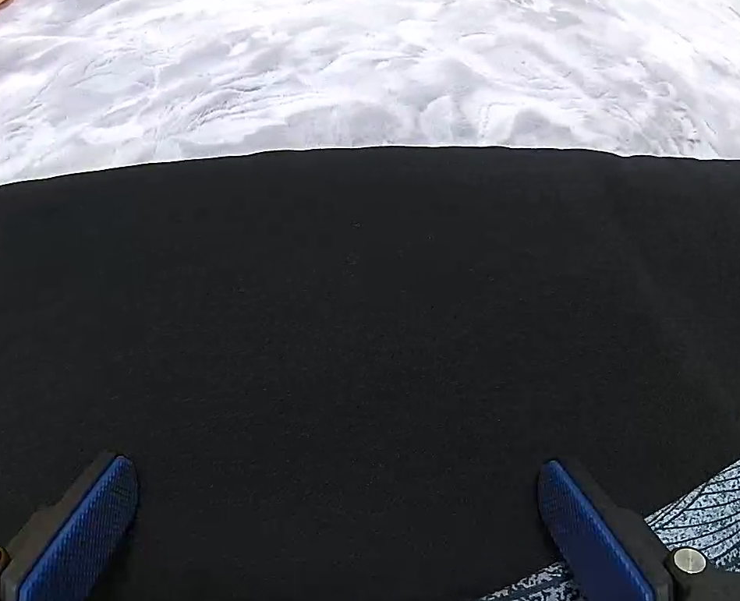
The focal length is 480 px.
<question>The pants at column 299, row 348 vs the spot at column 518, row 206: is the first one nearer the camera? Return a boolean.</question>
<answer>True</answer>
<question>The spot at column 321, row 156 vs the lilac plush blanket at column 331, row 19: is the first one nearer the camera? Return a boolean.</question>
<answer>True</answer>
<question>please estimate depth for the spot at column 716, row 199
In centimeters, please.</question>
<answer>About 15.9 centimeters.</answer>
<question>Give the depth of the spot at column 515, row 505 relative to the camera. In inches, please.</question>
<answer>About 4.0 inches.</answer>
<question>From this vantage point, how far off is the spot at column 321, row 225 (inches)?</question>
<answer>About 5.3 inches.</answer>
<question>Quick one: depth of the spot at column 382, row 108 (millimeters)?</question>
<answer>About 191 millimeters.</answer>
